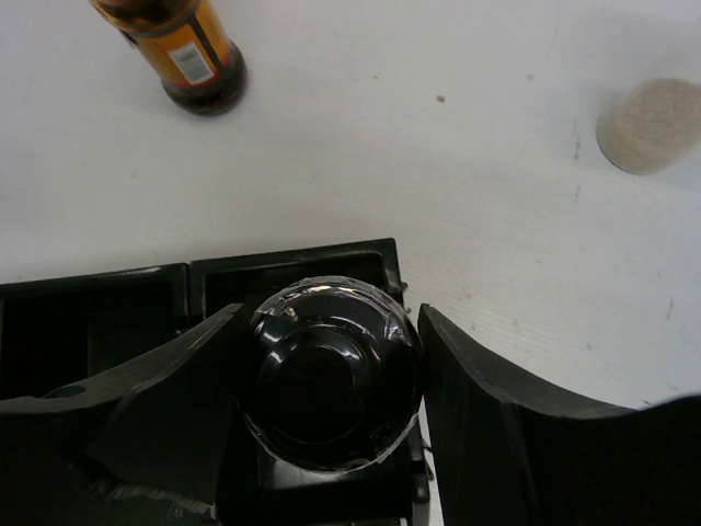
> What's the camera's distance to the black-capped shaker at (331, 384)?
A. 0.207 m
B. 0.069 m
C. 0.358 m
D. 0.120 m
D
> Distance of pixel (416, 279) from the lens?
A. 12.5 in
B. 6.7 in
A
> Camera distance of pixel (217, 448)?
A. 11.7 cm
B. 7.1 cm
A
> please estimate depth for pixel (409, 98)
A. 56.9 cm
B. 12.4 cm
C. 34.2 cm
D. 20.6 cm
C
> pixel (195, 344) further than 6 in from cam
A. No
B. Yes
A
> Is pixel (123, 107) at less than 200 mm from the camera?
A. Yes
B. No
B
